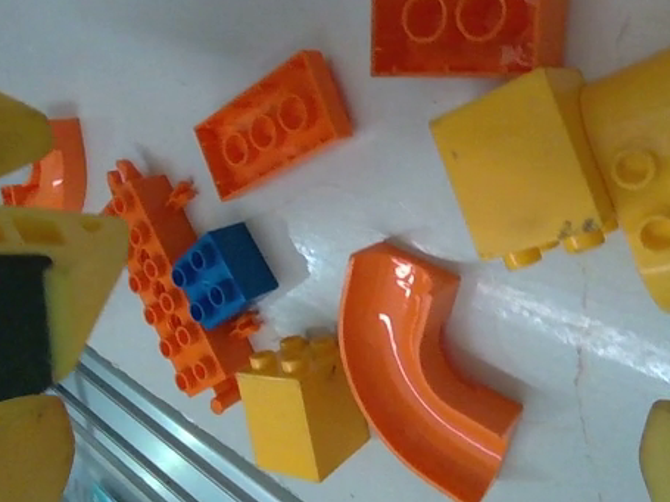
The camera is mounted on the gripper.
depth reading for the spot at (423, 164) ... 0.183 m.
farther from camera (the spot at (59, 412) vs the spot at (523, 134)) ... The spot at (523, 134).
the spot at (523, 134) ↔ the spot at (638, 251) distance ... 0.037 m.
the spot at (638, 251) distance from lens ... 0.130 m.
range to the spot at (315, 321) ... 0.229 m.
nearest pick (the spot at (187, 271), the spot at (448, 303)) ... The spot at (448, 303).
